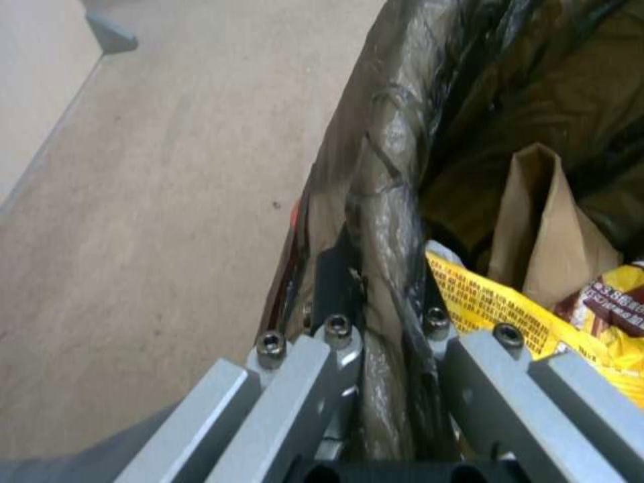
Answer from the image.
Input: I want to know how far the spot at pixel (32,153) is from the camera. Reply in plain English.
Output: Measured from the camera, the spot at pixel (32,153) is 1009 millimetres away.
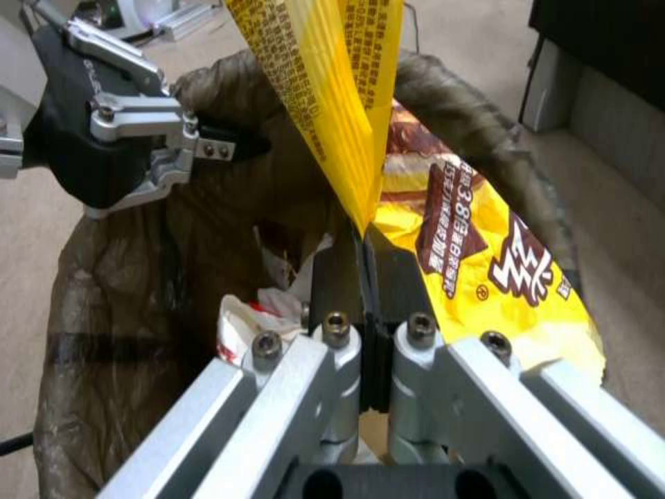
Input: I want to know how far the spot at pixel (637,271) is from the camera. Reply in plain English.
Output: Measured from the camera, the spot at pixel (637,271) is 585 millimetres away.
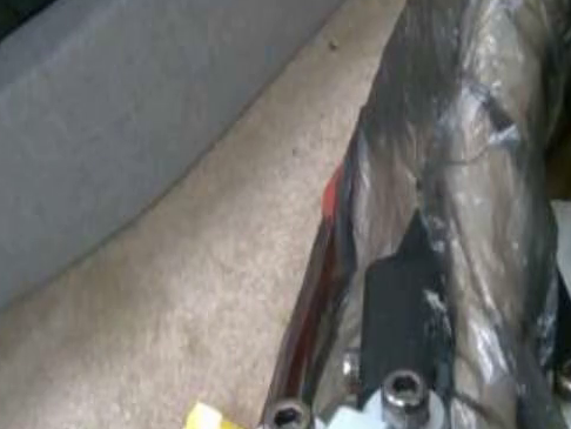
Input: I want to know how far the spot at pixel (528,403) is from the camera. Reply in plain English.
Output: Measured from the camera, the spot at pixel (528,403) is 88 millimetres away.
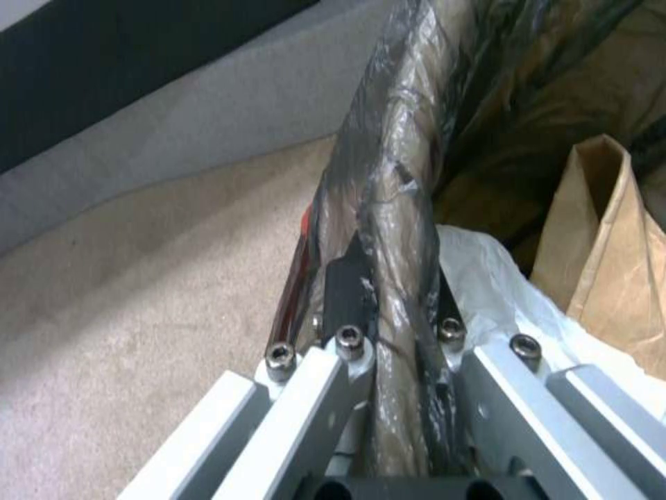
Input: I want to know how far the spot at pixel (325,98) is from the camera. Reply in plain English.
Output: Measured from the camera, the spot at pixel (325,98) is 605 millimetres away.
